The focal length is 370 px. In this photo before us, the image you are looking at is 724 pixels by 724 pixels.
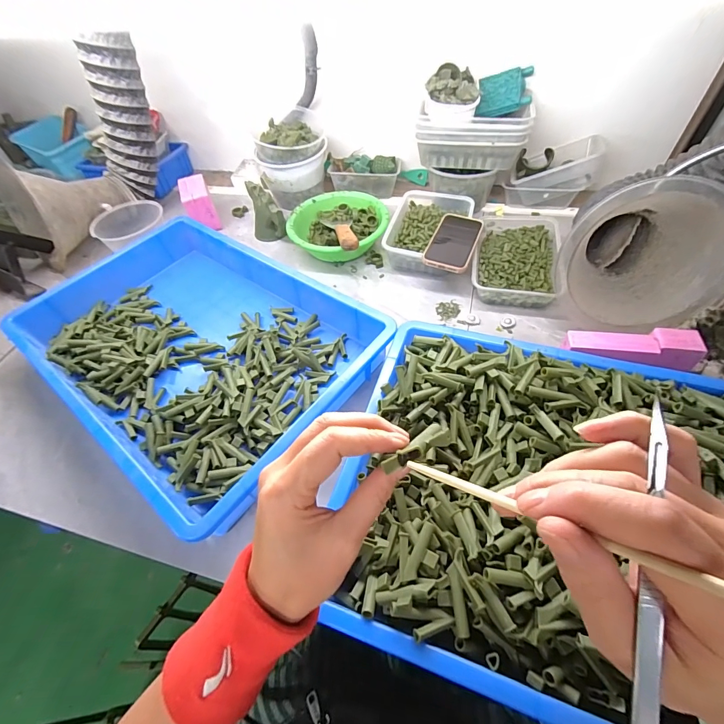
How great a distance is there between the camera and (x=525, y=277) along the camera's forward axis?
65.9cm

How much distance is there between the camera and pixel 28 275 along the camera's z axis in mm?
814

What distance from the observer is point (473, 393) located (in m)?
0.454

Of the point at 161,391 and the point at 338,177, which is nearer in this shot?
the point at 161,391

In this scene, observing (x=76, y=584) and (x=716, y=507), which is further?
(x=76, y=584)

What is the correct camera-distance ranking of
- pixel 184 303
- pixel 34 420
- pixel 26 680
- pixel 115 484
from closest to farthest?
pixel 115 484, pixel 34 420, pixel 184 303, pixel 26 680

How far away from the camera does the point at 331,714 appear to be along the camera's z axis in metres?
0.388

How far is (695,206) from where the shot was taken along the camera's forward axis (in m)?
0.477

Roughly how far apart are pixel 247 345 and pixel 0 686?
4.049 ft

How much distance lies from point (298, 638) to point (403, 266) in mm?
611

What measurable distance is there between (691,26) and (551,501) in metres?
0.914

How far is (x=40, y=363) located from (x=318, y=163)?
0.654 m

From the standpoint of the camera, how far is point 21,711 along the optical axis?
95.1cm

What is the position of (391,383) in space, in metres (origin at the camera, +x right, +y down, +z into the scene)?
(0.038, 0.028, 0.477)

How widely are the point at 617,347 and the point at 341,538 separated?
466 millimetres

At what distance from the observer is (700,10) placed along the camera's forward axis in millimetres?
600

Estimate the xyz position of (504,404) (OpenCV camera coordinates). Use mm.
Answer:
(171, 51, 439)

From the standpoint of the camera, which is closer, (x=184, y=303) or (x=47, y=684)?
(x=184, y=303)

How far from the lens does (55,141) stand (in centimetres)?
101.3

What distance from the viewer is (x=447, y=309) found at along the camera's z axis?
2.118ft

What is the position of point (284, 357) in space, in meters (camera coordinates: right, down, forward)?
(-0.125, -0.007, 0.592)

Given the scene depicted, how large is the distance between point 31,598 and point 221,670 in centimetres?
135.8

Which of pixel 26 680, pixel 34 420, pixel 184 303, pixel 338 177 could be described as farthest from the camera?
pixel 26 680
